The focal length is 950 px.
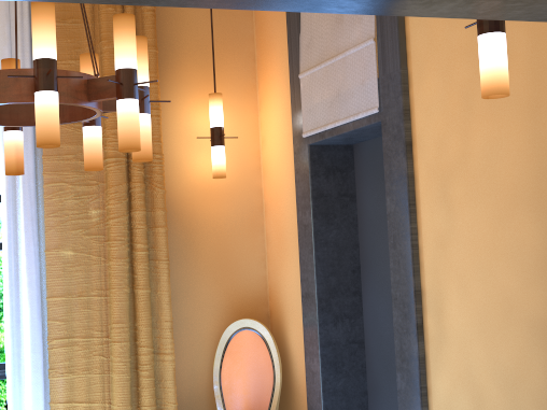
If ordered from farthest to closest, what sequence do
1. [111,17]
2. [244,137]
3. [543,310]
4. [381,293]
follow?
[244,137], [111,17], [381,293], [543,310]

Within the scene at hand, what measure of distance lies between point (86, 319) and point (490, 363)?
257 centimetres

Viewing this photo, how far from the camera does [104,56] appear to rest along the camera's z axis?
5735mm

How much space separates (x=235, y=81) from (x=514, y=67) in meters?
2.71

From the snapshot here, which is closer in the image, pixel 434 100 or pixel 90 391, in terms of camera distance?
pixel 434 100

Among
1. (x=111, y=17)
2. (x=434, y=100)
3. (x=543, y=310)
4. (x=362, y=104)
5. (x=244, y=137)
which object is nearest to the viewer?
(x=543, y=310)

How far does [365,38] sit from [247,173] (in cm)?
167

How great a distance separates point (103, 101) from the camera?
398 centimetres

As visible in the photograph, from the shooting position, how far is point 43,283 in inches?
222

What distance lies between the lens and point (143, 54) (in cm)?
403

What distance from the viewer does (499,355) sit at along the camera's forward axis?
157 inches

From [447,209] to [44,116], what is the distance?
1871 mm

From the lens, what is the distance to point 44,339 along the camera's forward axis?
221 inches

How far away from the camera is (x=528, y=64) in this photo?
377 cm

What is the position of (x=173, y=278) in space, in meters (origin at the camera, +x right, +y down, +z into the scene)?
(-0.63, 0.46, 6.01)

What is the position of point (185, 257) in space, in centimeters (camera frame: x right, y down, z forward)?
(-56, 34, 605)

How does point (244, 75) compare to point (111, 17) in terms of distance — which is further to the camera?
point (244, 75)

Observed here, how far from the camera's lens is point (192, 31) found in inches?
243

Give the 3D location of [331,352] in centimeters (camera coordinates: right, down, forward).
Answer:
(33, 84, 550)

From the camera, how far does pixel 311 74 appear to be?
214 inches

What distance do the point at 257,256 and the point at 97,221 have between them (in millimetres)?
1124

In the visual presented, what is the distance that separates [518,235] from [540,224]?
14 cm

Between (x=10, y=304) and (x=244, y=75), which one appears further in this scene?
(x=244, y=75)
